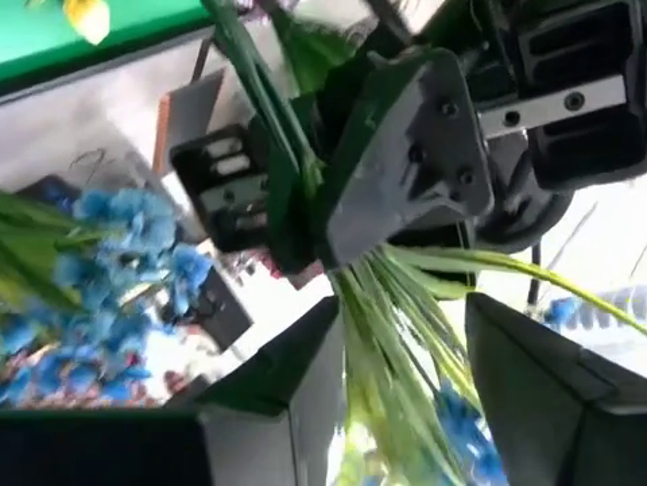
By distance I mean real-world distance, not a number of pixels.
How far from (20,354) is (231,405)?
0.246 metres

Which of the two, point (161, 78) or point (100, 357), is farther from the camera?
point (161, 78)

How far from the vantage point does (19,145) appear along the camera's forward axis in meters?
2.163

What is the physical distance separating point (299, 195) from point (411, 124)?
50 mm

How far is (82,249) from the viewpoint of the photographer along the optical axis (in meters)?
0.254

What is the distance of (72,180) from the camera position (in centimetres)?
283.6

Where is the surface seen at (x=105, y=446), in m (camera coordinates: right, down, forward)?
(-0.018, 0.017, 0.037)

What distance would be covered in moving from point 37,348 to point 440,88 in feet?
0.815

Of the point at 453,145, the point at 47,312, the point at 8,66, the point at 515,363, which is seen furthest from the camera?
the point at 8,66

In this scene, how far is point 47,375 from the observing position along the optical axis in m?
0.245

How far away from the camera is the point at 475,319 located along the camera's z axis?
9.1cm

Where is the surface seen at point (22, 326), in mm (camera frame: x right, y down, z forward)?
(-167, 46, 253)

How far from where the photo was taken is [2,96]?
46.4 cm

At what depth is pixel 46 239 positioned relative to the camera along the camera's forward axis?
0.252 meters

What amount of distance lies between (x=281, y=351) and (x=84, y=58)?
549 mm

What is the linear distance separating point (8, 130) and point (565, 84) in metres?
2.420

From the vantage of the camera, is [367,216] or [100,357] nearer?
[367,216]

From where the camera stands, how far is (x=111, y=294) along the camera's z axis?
0.259 meters

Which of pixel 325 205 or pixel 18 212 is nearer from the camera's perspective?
pixel 325 205

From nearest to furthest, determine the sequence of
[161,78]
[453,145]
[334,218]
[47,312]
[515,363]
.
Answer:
[515,363]
[334,218]
[453,145]
[47,312]
[161,78]

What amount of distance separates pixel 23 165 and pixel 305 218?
2.713 m

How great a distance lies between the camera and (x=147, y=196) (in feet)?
0.754

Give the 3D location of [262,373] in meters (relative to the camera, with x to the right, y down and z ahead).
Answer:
(-0.009, 0.020, 0.067)
